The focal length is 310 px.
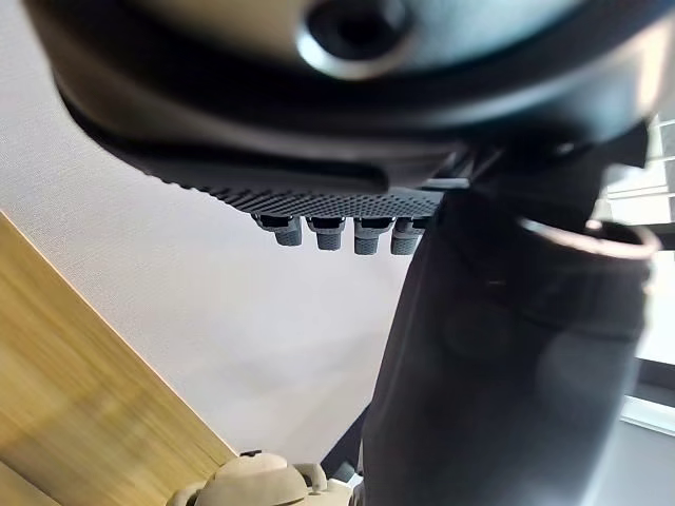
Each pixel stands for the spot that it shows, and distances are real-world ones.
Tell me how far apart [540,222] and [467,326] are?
20mm

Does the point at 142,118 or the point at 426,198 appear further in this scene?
the point at 426,198

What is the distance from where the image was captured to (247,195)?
7.3 centimetres

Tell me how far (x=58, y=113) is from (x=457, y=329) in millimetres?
240

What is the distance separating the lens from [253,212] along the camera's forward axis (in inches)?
3.83

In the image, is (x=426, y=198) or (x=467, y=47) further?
(x=426, y=198)

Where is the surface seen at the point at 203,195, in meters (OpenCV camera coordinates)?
(-0.104, -0.051, 0.220)

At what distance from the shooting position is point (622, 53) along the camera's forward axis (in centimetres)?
3.6

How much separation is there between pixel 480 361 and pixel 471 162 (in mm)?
32

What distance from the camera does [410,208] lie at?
78 millimetres

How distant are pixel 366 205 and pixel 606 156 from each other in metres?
0.047

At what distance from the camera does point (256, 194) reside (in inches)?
2.78

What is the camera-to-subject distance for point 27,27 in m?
0.157

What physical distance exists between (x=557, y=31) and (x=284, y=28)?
34 mm

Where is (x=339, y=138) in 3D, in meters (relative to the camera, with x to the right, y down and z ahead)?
(-0.002, -0.020, 0.048)

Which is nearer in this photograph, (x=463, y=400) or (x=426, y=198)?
(x=463, y=400)

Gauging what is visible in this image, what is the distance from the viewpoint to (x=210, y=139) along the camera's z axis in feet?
0.162

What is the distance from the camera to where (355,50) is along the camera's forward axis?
0.042m

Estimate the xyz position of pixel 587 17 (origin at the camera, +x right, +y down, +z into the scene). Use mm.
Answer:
(27, -28, 34)

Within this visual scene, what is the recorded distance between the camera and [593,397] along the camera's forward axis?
0.048m
